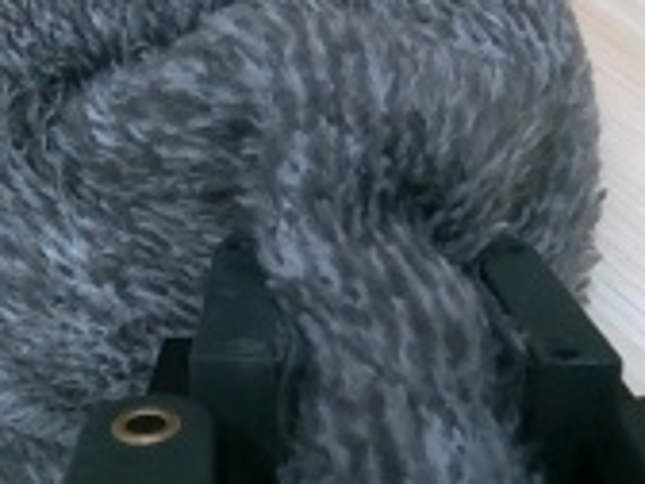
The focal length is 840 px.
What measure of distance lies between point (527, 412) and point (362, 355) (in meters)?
0.016

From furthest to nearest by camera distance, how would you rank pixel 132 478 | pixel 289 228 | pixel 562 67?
pixel 562 67 → pixel 289 228 → pixel 132 478

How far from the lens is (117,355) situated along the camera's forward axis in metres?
0.096

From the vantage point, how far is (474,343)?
80mm

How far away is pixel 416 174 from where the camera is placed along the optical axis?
0.292 feet

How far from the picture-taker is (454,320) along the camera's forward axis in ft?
0.264

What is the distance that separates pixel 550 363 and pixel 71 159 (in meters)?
0.065

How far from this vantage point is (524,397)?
7.7 cm

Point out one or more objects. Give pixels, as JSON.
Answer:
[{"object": "cloth", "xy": [255, 105]}]

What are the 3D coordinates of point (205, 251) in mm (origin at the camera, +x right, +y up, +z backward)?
(-14, -1, -97)

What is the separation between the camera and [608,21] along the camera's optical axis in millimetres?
171

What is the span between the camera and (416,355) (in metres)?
0.078

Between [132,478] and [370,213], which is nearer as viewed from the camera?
[132,478]

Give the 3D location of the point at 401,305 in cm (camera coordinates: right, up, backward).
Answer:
(0.8, -0.6, -8.1)

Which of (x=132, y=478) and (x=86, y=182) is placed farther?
(x=86, y=182)

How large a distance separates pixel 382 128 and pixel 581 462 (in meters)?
0.038

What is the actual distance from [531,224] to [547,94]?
0.054 ft

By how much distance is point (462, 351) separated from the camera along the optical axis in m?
0.079
